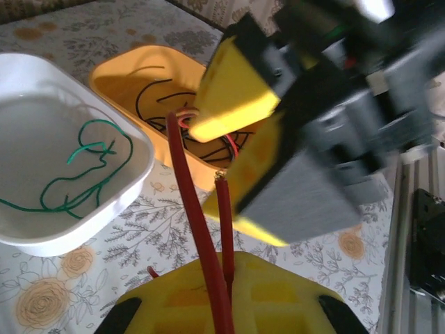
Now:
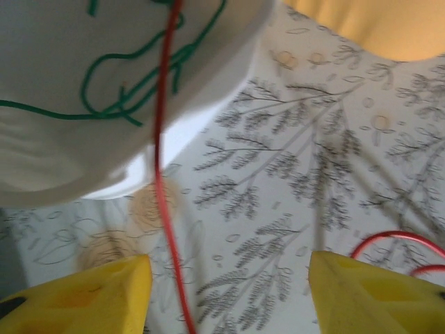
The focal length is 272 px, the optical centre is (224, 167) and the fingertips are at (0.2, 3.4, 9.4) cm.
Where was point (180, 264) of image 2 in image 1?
[91, 294]
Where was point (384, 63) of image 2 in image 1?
[204, 191]
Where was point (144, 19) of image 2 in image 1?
[82, 160]
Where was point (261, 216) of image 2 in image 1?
[141, 264]
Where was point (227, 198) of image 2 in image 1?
[122, 256]
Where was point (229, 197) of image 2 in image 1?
[124, 255]
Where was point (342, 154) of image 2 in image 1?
[183, 233]
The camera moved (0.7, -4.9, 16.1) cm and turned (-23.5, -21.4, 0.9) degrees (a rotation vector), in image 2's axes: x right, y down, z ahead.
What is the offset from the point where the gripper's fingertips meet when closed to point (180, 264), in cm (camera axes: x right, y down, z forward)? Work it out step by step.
Same point in image 1: (91, 294)
Lens distortion: small
Without the rotation = (91, 294) rotated by (23.5, 21.4, -0.9) degrees = (210, 169)
Disparity in y = 169 - 264 = -95 px
Pixels from centre = 169 - 167 = 2 px
Depth = (focal length × move down - pixels from centre × move ahead) / disparity = (272 × (-4.9) - 2 × 16.1) / (-95) = (-1332.8 - 32.2) / (-95) = -1365 / (-95) = 14.4 cm
Right of the camera = (x - centre x) × depth / focal length = (180 - 224) × 14.4 / 272 = -2.3 cm
Down from the camera = (y - centre y) × depth / focal length = (264 - 167) × 14.4 / 272 = 5.1 cm
Offset = (right, down, depth) - fingertips = (-2.3, 5.1, 14.4) - (0.2, 3.4, 9.4) = (-2.5, 1.7, 5.0) cm
If I closed now, would that point be between the fingertips? no
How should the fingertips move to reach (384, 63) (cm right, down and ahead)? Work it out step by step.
Same point in image 1: (204, 191)
Lens distortion: small
Without the rotation = (204, 191) rotated by (23.5, 21.4, -0.9) degrees = (311, 73)
Disparity in x = 311 - 384 = -73 px
Pixels from centre = 311 - 224 = 87 px
Depth = (focal length × move right - pixels from centre × move ahead) / disparity = (272 × 0.7 - 87 × 16.1) / (-73) = (190.4 - 1400.7) / (-73) = -1210.3 / (-73) = 16.6 cm
Right of the camera = (x - centre x) × depth / focal length = (384 - 224) × 16.6 / 272 = 9.8 cm
Down from the camera = (y - centre y) × depth / focal length = (63 - 167) × 16.6 / 272 = -6.3 cm
Offset = (right, down, depth) - fingertips = (9.8, -6.3, 16.6) - (0.2, 3.4, 9.4) = (9.6, -9.7, 7.2) cm
If I closed now, would that point be between the fingertips? no
